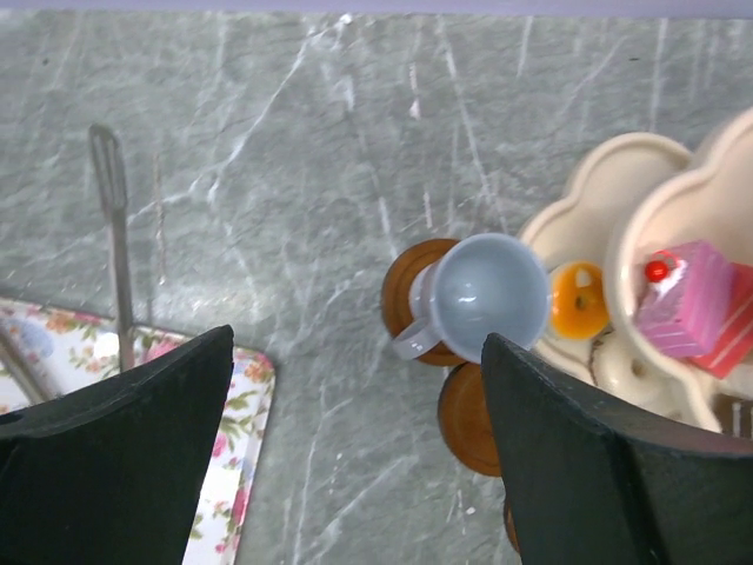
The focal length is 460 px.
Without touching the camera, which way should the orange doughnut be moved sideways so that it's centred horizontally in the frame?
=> left
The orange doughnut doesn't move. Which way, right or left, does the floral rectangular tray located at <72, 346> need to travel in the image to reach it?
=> right
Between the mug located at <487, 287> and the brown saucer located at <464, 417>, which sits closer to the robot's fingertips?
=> mug
